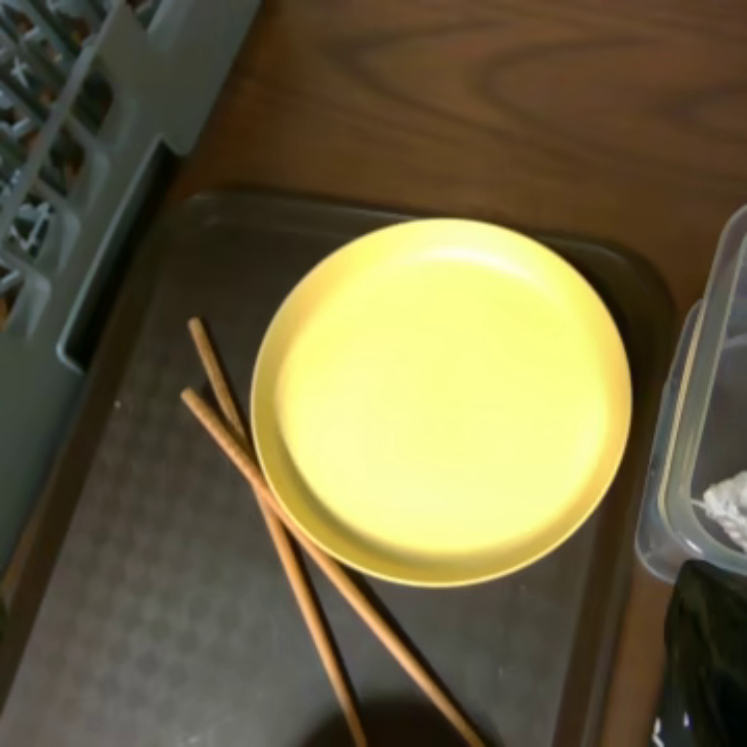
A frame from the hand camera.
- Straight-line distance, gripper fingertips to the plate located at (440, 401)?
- 0.260 meters from the fingertips.
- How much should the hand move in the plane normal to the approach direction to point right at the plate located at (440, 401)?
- The gripper should go 0.057 meters to the right and 0.087 meters down.
